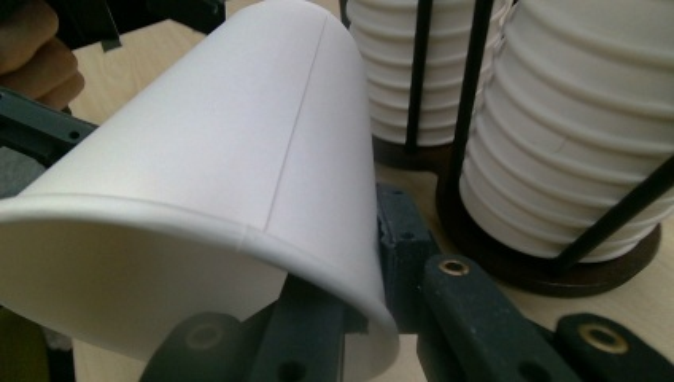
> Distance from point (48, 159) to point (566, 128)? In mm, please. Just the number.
170
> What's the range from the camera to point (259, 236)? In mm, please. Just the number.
49
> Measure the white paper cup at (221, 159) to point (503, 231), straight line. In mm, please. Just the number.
145
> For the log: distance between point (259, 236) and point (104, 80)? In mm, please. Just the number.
386
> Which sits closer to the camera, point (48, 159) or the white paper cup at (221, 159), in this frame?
white paper cup at (221, 159)
